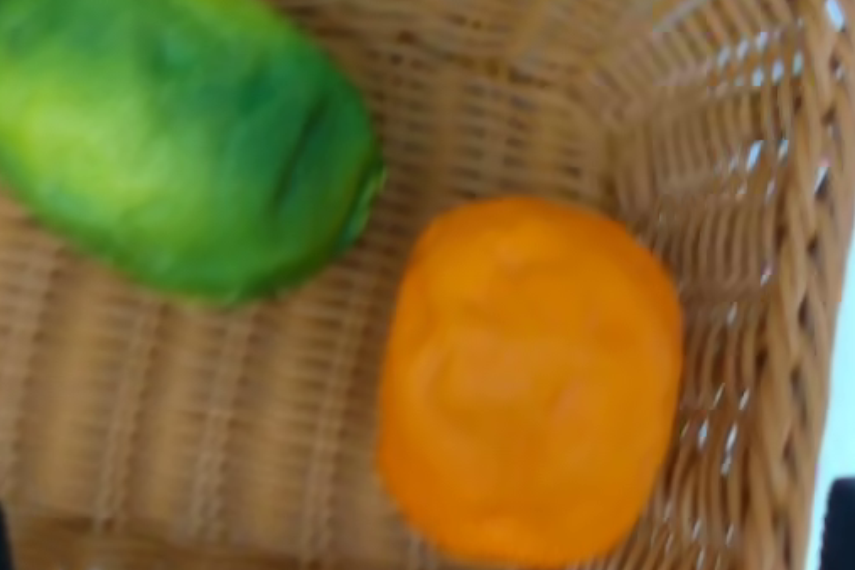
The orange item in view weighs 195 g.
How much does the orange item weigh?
195 g
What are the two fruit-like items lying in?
A woven wicker basket
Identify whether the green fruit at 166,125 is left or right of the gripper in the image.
Should be left.
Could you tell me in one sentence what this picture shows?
It is a slightly blurry close-up of a green, elongated fruit or vegetable and a rounded orange one lying in a woven wicker basket.
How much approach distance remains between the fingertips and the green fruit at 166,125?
Still 8.7 centimetres.
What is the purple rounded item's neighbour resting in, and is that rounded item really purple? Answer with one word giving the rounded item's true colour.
Orange
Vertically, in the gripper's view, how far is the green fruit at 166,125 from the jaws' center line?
The green fruit at 166,125 is 2.9 centimetres up.
